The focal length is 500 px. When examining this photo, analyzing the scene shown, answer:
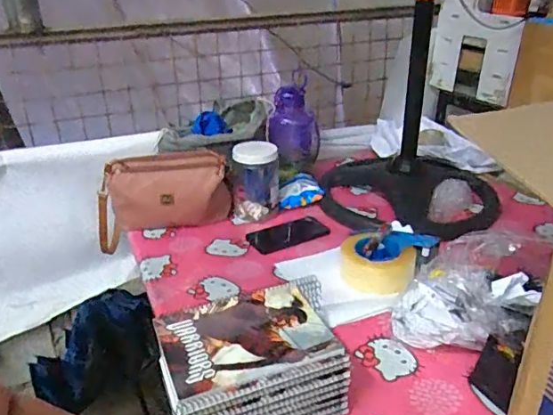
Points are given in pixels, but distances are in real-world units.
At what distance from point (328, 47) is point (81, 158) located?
721mm

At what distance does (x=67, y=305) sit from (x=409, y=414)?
2.741 ft

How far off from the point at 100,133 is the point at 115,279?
345 mm

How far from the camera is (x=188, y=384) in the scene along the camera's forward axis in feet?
1.788

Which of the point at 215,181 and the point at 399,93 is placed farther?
the point at 399,93

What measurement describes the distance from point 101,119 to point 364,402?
811 mm

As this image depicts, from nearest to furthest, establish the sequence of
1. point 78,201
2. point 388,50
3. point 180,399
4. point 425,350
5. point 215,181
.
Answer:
point 180,399
point 425,350
point 215,181
point 78,201
point 388,50

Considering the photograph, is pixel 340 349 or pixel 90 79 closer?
pixel 340 349

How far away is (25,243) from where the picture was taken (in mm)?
1114

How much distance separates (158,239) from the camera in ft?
3.339

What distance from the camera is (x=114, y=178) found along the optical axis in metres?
0.979

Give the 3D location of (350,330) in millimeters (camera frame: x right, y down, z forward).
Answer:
(113, 189, 768)

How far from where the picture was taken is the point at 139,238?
1020 mm

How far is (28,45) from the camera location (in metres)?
0.998

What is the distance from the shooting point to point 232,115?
1.158 m

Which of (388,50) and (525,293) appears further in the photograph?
(388,50)

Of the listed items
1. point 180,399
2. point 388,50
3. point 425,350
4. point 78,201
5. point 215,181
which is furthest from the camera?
point 388,50

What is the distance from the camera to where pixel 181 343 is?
0.603m

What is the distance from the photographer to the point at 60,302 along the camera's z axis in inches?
45.02

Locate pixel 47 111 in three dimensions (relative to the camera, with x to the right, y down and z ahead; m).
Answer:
(-0.485, -0.203, 1.055)

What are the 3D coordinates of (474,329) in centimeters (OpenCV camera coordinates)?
(26.3, 16.3, 66.9)

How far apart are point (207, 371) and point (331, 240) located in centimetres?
51.3
